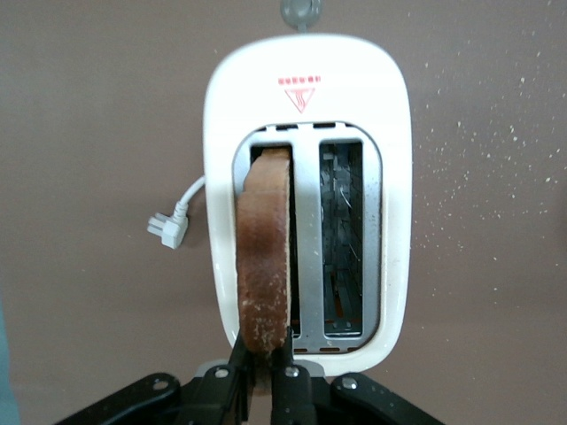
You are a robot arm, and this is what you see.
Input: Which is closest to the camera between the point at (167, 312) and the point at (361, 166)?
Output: the point at (361, 166)
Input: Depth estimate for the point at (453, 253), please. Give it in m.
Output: 0.376 metres
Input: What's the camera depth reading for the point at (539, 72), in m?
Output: 0.331 metres
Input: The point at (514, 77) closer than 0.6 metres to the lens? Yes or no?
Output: yes
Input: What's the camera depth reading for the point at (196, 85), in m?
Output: 0.351 metres
